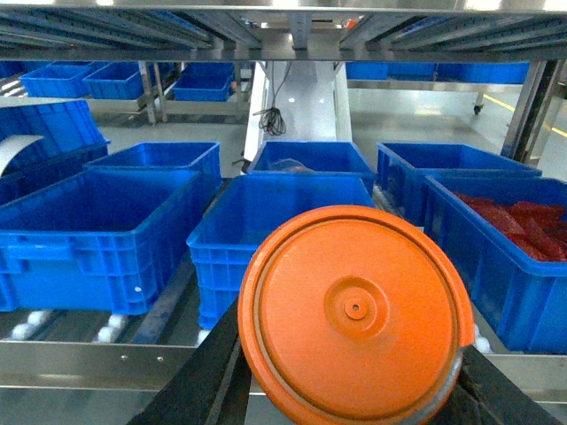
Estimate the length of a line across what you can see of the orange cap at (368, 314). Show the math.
Physical span ≈ 4.5 cm
Endpoints: (238, 314), (471, 314)
Apparent span = 471 − 238 = 233 px
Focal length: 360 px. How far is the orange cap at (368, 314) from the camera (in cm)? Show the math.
Depth = focal length × physical span ÷ apparent span = 360 × 4.5 ÷ 233 = 7.0 cm
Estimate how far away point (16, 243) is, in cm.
58.3
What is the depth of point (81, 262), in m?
0.59
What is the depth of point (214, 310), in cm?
60.0
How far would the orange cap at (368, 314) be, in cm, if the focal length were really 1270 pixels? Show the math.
Depth = focal length × physical span ÷ apparent span = 1270 × 4.5 ÷ 233 = 24.5 cm
